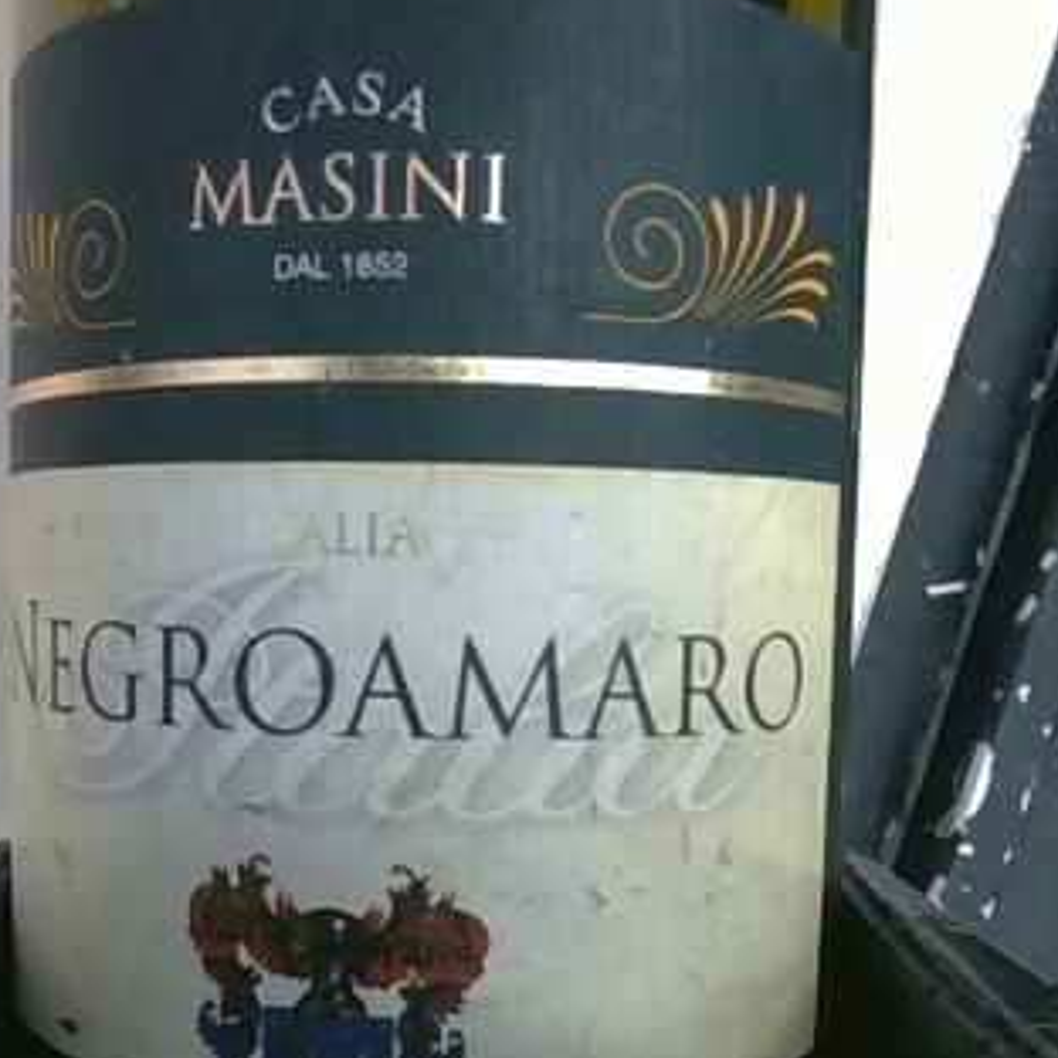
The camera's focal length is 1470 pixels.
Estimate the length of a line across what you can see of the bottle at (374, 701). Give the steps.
Physical size ≈ 6.5 cm
Edges: (11, 701), (835, 701)
Size in the image = 835 − 11 = 824 px
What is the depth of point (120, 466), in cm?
10.5
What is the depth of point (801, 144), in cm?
10.6
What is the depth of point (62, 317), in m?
0.109
